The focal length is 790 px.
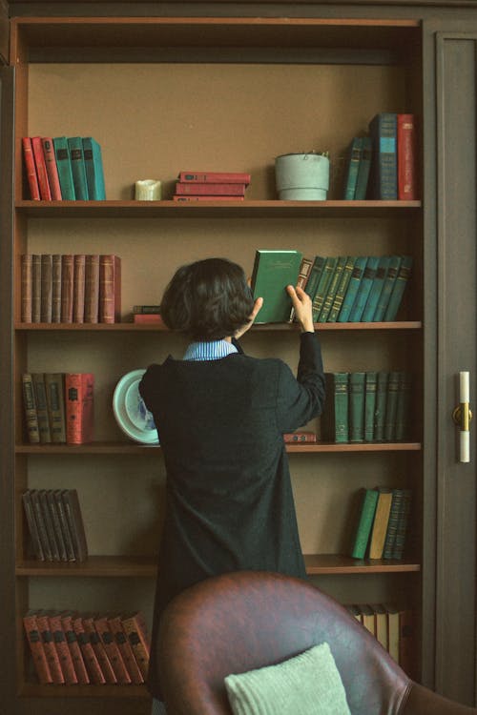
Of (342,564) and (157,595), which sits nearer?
(157,595)

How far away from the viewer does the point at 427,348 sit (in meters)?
2.72

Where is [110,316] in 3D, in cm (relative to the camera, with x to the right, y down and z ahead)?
(-45, -15, 280)

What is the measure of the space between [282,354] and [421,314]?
551mm

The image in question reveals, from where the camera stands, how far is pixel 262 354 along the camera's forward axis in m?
3.02

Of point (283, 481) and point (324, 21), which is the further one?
point (324, 21)

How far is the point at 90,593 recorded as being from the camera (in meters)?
2.98

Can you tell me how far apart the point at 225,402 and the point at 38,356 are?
49.7 inches

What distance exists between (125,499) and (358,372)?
39.2 inches

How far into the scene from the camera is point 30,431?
9.20 feet

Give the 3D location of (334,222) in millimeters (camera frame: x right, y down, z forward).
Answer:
(364, -512, 3014)

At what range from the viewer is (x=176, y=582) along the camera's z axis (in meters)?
2.02

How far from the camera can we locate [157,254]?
2996 mm

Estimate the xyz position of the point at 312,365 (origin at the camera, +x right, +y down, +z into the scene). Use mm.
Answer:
(210, 23, 2256)

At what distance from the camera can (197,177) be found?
2.80m

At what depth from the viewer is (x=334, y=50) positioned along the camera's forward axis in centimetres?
299

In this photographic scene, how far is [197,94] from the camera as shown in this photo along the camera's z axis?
2.99 m

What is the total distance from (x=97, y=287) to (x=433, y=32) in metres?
1.46

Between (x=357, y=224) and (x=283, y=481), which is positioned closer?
(x=283, y=481)

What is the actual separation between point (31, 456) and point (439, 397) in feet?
4.93

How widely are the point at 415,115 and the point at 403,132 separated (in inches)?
3.8
